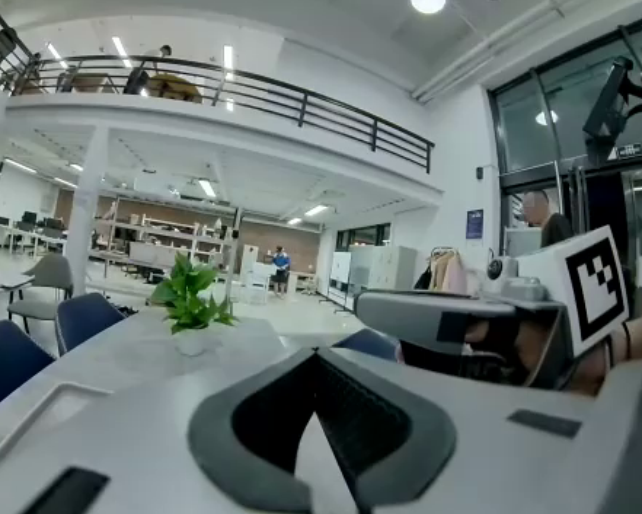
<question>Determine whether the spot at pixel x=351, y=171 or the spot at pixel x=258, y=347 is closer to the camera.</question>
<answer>The spot at pixel x=258, y=347</answer>
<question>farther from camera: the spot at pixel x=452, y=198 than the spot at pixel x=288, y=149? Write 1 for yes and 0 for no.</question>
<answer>1</answer>
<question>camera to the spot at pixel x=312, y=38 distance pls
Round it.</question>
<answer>Roughly 10 feet</answer>
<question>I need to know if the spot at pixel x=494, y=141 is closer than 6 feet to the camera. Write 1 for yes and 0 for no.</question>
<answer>0</answer>
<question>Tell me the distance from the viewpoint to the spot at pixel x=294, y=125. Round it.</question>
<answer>Roughly 9 feet</answer>
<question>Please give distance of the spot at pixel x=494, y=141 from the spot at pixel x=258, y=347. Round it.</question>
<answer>Roughly 14 feet</answer>
